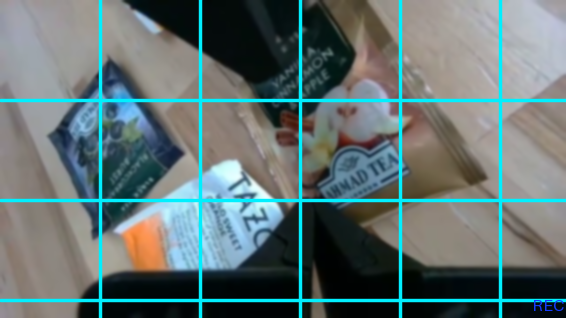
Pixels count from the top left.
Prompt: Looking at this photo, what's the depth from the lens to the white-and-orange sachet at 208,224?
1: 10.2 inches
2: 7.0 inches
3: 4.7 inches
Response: 3: 4.7 inches

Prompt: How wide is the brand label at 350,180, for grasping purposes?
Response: 0.8 inches

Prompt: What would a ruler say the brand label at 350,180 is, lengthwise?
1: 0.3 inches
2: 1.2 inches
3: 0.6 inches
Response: 2: 1.2 inches

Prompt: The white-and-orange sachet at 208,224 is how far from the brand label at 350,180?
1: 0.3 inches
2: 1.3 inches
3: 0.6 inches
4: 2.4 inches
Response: 4: 2.4 inches

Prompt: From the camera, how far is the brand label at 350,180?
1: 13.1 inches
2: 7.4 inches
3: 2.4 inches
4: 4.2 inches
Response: 4: 4.2 inches

